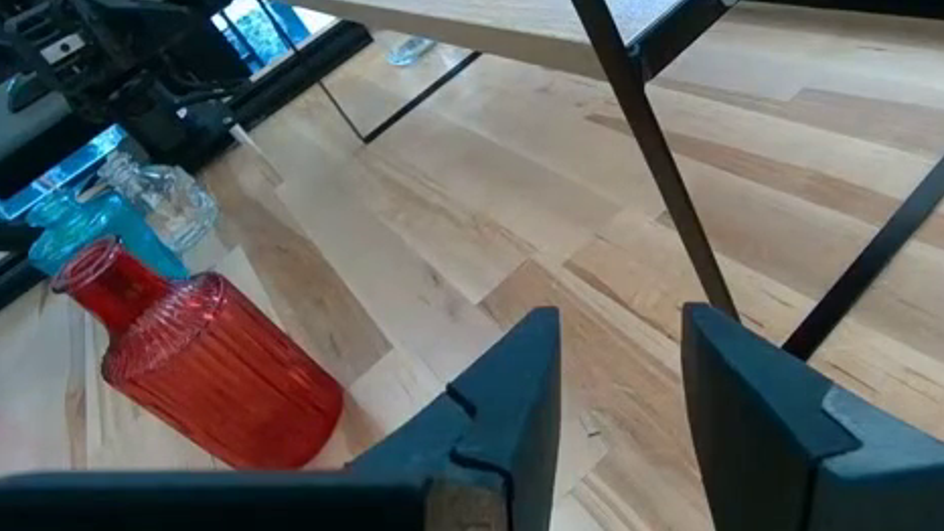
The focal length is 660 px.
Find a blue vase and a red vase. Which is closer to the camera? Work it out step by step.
Blue vase: at (75, 219), depth ≈ 44.5 cm
Red vase: at (203, 361), depth ≈ 26.9 cm
Comparison: 26.9 < 44.5
Closer: red vase
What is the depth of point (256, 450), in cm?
29.2
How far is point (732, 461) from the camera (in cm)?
8.2
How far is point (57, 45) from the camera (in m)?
0.44
